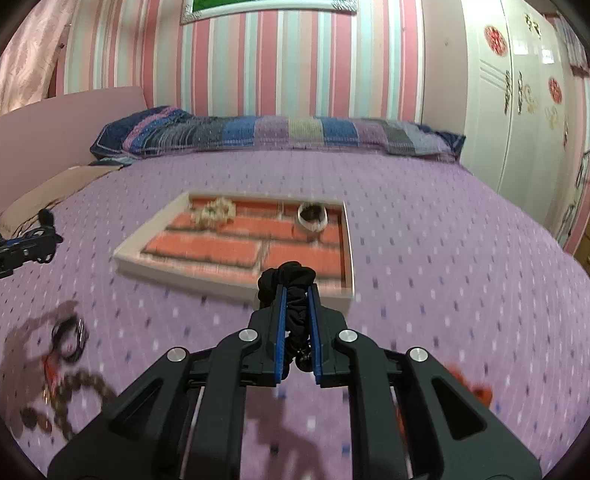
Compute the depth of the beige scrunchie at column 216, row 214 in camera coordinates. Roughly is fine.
39 cm

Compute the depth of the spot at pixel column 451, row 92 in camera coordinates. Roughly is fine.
95 cm

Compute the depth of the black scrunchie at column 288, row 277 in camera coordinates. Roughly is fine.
11 cm

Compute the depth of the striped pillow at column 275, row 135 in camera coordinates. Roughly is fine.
99 cm

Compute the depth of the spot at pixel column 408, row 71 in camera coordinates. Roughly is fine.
123 cm

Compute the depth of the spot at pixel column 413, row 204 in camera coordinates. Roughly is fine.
51 cm

